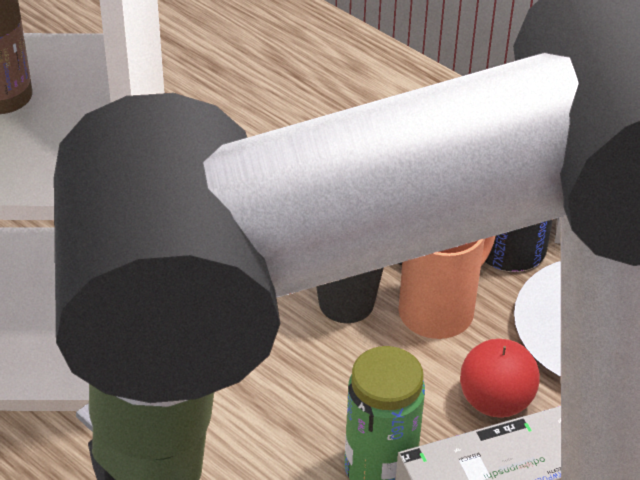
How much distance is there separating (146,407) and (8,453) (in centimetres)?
65.8

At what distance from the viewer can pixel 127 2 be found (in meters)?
1.042

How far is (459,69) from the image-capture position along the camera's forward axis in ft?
6.524

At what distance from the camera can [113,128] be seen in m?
0.634

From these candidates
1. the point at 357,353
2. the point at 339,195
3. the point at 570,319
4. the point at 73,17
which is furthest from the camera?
the point at 73,17

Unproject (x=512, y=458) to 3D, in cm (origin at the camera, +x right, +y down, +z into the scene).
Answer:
(15.9, 18.1, 121.5)

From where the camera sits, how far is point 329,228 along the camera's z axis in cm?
61.0

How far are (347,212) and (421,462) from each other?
0.636 meters

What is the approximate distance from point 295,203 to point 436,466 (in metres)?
0.642

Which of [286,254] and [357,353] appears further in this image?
[357,353]

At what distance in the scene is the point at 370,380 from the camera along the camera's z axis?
1.193 metres

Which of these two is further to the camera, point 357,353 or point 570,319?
point 357,353

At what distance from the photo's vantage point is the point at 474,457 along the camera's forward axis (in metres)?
1.215

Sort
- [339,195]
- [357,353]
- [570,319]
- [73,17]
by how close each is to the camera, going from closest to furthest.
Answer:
[339,195], [570,319], [357,353], [73,17]

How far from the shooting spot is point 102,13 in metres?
1.017

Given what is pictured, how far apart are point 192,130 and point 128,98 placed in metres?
0.034

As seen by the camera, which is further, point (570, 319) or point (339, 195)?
point (570, 319)

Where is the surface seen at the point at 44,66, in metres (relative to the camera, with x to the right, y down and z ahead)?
(-0.238, -0.150, 1.269)

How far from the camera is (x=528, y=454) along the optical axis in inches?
47.96

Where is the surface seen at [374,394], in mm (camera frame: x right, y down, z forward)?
(44, 124, 1183)

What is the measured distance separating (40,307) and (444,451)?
0.426 meters

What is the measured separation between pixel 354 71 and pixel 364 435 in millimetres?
585

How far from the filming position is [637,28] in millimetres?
609
